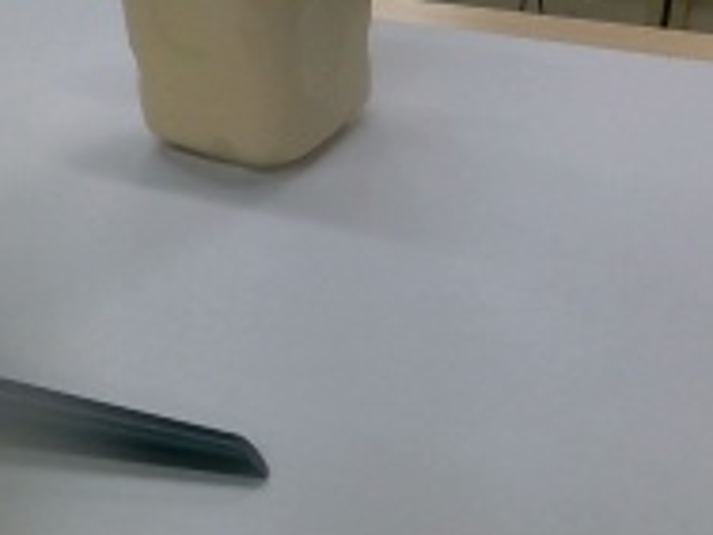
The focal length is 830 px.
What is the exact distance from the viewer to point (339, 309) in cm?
25.3

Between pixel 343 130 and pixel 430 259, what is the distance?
4.05 inches

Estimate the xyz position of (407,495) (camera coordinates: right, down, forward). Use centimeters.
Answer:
(1.1, 5.3, 19.7)

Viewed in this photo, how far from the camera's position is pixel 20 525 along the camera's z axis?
0.623 ft

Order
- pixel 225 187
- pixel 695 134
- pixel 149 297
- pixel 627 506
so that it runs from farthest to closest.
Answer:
1. pixel 695 134
2. pixel 225 187
3. pixel 149 297
4. pixel 627 506

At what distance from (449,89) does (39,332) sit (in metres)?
0.22

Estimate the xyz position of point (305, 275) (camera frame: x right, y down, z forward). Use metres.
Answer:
(-0.017, 0.002, 0.268)

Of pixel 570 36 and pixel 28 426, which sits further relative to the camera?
pixel 570 36

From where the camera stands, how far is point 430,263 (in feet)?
0.89

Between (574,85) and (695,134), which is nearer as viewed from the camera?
(695,134)

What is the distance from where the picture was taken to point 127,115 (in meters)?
0.37

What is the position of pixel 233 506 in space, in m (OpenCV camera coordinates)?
(-0.029, 0.056, 0.194)

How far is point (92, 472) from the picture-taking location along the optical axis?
0.663ft

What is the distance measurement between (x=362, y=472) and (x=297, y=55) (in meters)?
0.16

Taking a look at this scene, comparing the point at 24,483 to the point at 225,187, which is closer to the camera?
the point at 24,483

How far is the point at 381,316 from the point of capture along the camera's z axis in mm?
251

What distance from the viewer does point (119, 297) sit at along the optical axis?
260mm

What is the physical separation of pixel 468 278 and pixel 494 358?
38 millimetres

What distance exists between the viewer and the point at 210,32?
0.29m

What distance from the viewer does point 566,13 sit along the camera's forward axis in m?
1.52

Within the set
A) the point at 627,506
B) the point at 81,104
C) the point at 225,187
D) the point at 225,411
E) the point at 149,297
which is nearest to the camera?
the point at 627,506

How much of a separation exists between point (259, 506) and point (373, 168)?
0.541 feet

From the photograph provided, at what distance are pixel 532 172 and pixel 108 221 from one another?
16.1 cm
